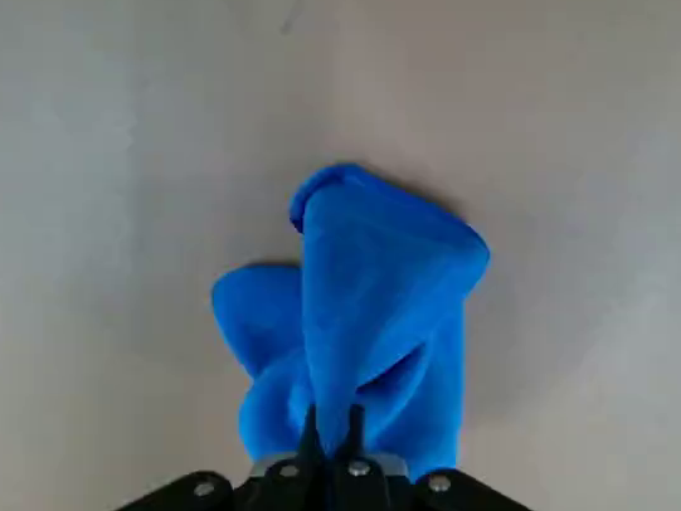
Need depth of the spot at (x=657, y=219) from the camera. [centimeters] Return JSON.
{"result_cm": 22.9}

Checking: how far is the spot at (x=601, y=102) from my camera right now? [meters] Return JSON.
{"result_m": 0.218}

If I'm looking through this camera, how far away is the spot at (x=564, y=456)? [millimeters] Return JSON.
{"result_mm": 284}

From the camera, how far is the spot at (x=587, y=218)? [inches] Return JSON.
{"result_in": 9.3}

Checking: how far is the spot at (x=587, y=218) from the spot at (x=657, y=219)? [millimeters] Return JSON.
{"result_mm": 33}

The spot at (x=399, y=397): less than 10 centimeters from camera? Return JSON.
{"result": false}

